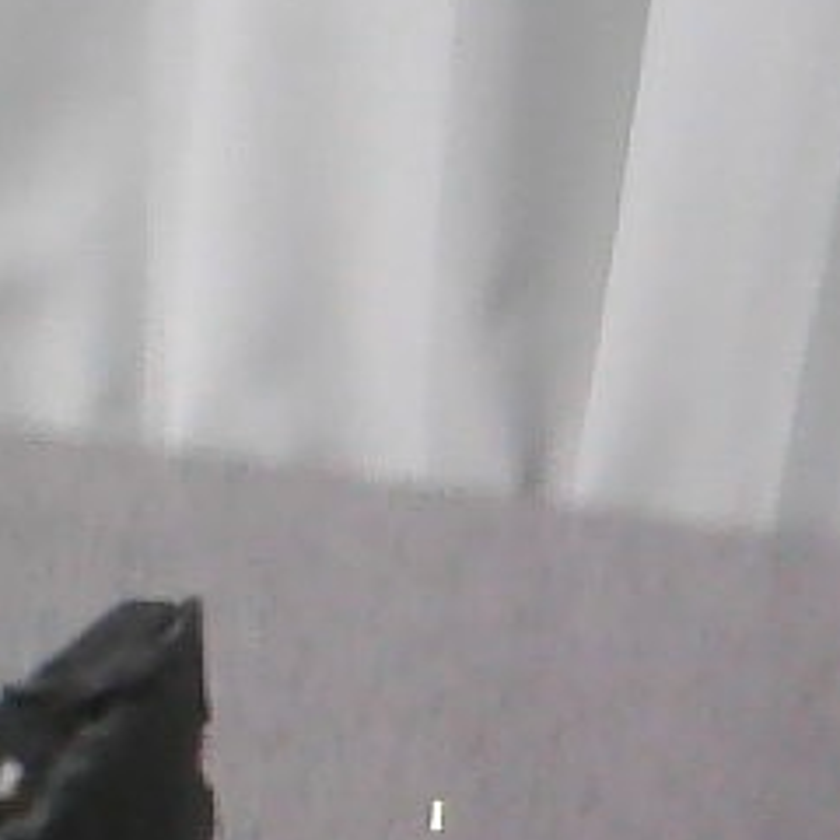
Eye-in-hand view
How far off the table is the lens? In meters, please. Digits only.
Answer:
0.312
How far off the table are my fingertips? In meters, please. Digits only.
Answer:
0.239
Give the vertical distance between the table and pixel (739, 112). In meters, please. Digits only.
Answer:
0.164
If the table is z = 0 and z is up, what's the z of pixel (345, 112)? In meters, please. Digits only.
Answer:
0.143
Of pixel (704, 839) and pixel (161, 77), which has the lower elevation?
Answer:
pixel (704, 839)
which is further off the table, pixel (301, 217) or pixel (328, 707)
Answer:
pixel (301, 217)
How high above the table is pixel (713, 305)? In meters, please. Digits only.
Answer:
0.092
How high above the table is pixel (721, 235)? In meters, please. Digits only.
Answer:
0.119
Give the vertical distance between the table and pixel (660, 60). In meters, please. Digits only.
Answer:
0.178
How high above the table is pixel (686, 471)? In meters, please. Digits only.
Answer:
0.022
